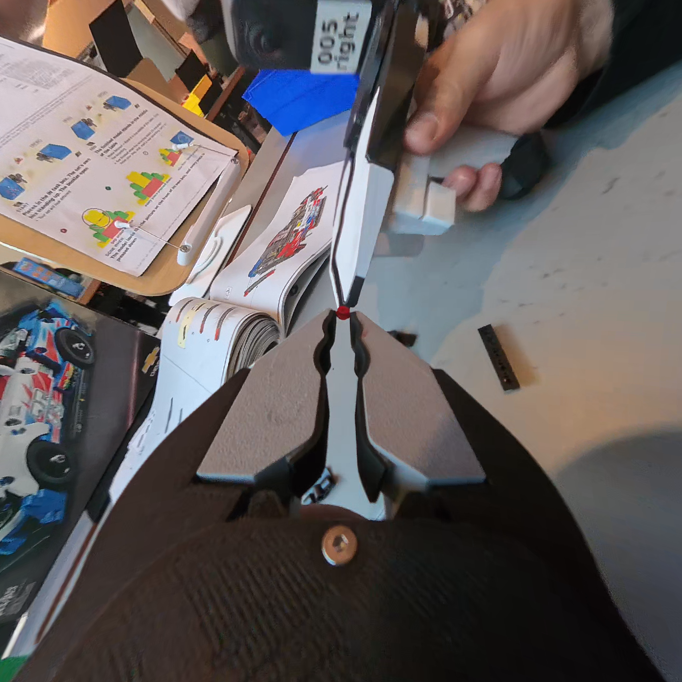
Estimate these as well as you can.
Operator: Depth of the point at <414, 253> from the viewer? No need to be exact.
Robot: 19 cm
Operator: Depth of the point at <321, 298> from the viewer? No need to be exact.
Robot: 29 cm
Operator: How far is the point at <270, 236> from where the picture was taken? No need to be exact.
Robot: 43 cm
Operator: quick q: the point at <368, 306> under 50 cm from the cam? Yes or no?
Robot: yes
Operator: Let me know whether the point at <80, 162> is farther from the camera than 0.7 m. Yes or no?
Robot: no
